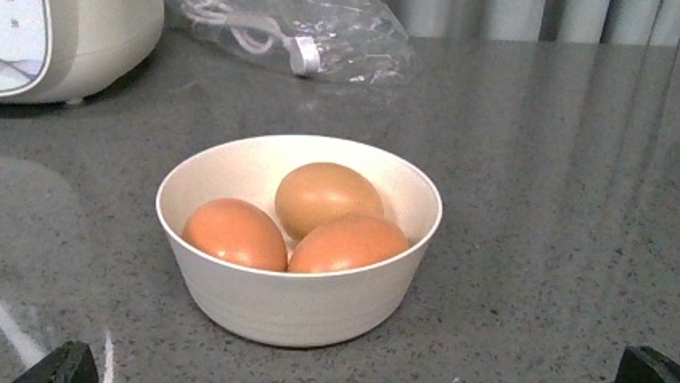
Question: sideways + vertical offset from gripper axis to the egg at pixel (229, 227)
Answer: 3 cm to the left, 6 cm down.

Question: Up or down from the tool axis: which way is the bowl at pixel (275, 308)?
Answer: Down.

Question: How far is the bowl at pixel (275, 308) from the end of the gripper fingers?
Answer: Around 13 cm.

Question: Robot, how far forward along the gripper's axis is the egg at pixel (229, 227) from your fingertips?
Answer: Around 14 cm.

